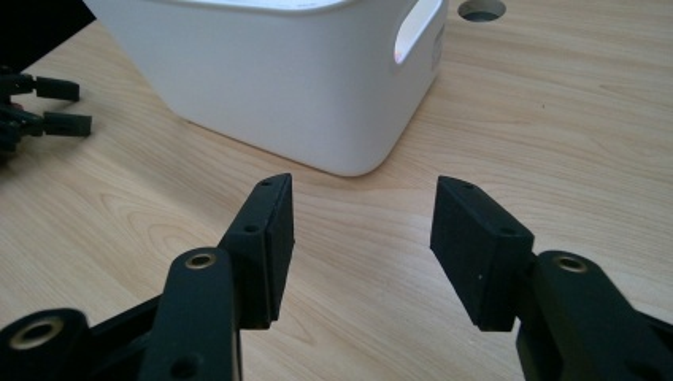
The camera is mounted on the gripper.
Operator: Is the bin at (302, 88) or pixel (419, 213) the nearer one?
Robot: The bin at (302, 88)
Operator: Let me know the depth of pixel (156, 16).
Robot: 209mm
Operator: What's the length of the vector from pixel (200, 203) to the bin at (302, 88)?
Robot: 154mm
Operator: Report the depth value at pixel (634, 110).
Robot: 270mm
